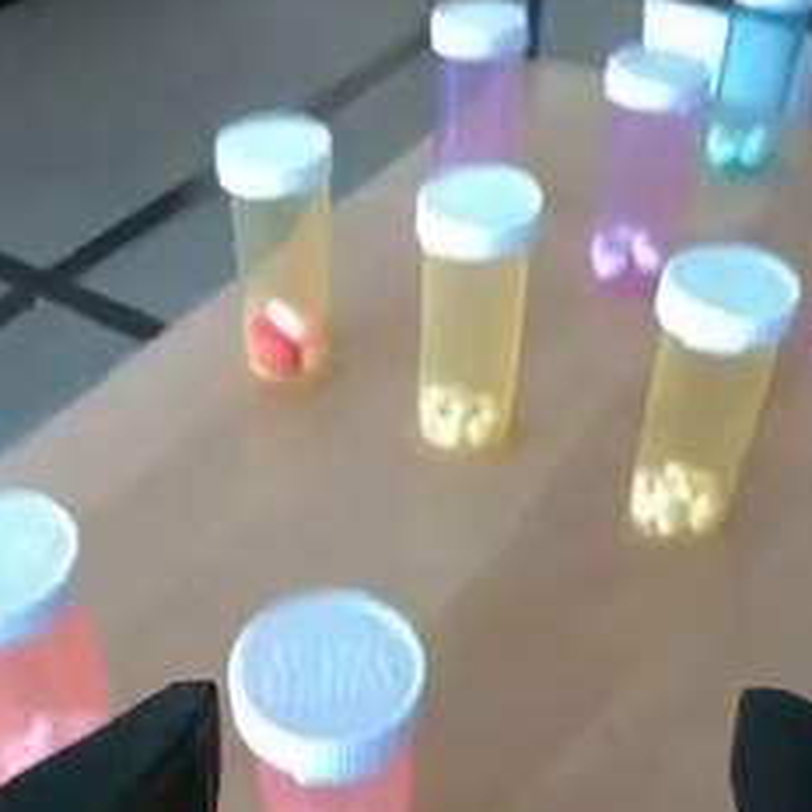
Q: The pink bottle seen at 330,659 is not as close as the yellow bottle seen at 726,302 to which side edge of the photo, left or right?
A: Right.
Q: If this photo were mirrored by mistake, on which side of the pink bottle seen at 330,659 would the yellow bottle seen at 726,302 appear, right or left?
A: Left.
